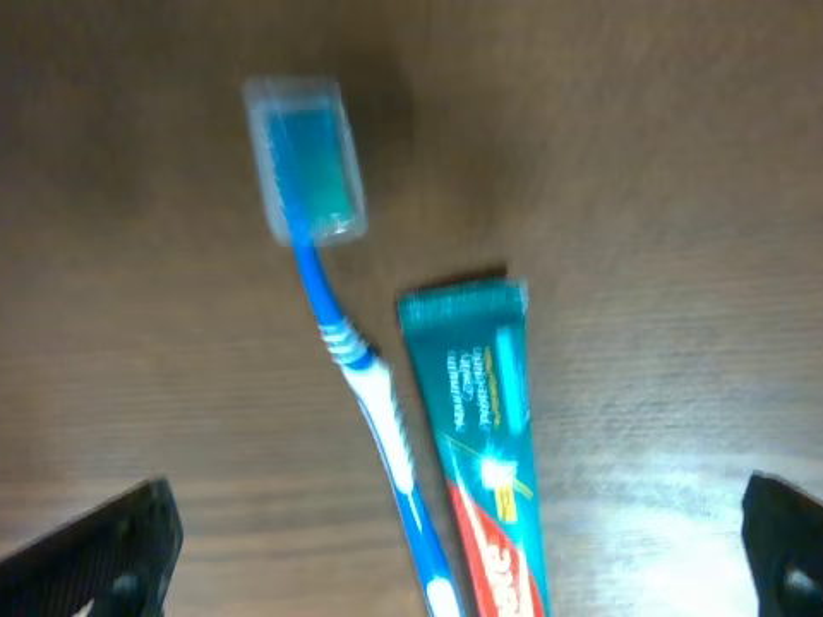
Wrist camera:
1. Will moving the gripper forward by 0.1 meters overshoot the toothpaste tube located at 463,319 at the fingertips? Answer yes or no.
Yes
2. Hey, the gripper's getting a bit close to the toothbrush located at 366,369 — which way should it scoot sideways to line up?
Left
3. The toothpaste tube located at 463,319 needs to end up where the toothbrush located at 366,369 is; how far left/right, up/down and forward/back should it go by the camera's axes?
0.026 meters left / 0.014 meters down / 0.008 meters forward
